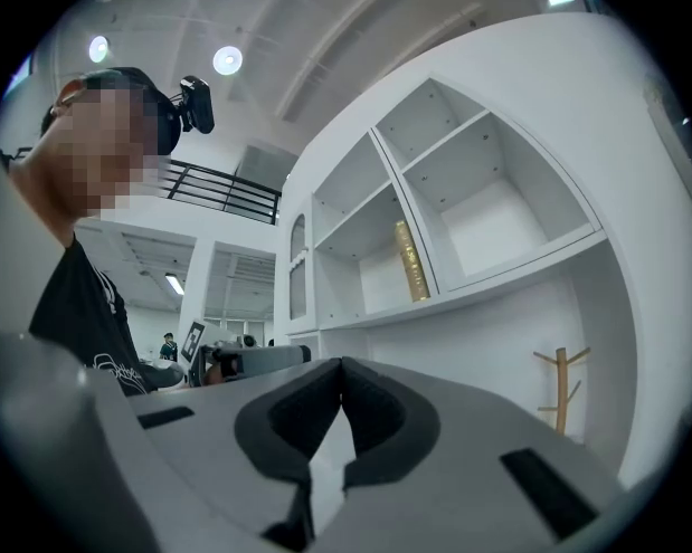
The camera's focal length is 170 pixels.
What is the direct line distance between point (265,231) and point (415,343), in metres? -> approximately 2.217 m
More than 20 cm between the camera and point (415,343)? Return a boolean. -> true
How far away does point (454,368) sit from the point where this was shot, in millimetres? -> approximately 410 mm
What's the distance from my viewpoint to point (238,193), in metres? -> approximately 2.272 m
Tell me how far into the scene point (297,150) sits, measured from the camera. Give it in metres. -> approximately 3.057 m
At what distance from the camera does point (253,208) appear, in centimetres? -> approximately 235.7 cm
